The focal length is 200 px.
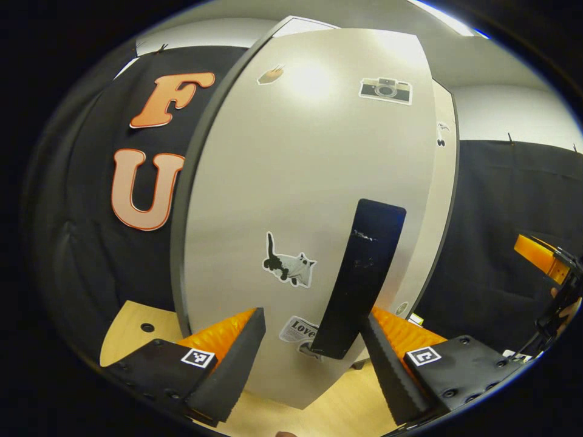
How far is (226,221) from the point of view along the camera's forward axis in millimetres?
181

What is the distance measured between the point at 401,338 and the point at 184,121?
2.510 ft

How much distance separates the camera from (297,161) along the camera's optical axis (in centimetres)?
14.9

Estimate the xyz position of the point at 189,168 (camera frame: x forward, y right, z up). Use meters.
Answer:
(0.202, -0.123, 0.067)

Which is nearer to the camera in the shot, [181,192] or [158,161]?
[181,192]

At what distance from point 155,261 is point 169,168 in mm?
374

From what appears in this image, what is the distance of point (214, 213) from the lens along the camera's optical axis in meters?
0.189

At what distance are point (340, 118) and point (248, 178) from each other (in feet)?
0.327

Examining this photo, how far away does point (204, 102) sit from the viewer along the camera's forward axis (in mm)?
524

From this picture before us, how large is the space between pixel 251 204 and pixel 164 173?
0.540 metres

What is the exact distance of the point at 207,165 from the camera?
7.63 inches

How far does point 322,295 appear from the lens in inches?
5.55

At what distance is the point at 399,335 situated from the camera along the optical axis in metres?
0.082

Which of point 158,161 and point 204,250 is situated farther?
point 158,161

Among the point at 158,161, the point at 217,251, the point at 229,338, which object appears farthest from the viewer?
the point at 158,161

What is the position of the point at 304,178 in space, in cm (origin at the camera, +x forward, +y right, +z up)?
(14.7, 1.0, 3.5)

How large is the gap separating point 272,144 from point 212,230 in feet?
0.374

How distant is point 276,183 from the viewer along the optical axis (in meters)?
0.157

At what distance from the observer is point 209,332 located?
3.83 inches

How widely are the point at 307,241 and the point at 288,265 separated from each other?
0.029 metres

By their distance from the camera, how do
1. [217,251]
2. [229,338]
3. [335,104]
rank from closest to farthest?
[229,338] < [335,104] < [217,251]

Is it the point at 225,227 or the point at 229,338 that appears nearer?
the point at 229,338

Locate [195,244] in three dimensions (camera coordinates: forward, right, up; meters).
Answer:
(0.204, -0.112, -0.034)
